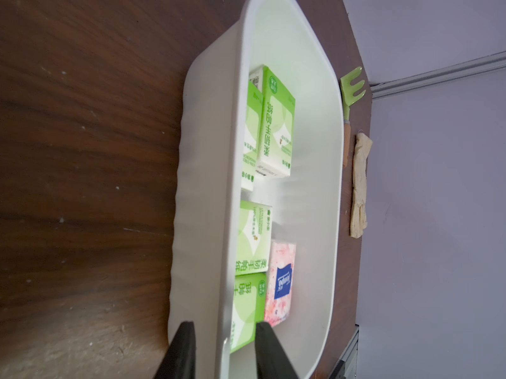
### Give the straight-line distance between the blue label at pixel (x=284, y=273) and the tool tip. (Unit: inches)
5.0in

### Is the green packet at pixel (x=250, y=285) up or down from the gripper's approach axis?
down

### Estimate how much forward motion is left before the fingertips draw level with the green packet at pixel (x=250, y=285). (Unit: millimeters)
57mm

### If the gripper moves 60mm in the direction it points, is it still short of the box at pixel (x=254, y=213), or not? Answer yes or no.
yes

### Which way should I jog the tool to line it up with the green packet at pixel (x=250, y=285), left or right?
right

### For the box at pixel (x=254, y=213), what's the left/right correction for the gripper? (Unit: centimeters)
right 1.9cm

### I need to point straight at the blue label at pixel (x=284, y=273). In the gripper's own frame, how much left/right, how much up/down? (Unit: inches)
right 2.1in and down 2.6in

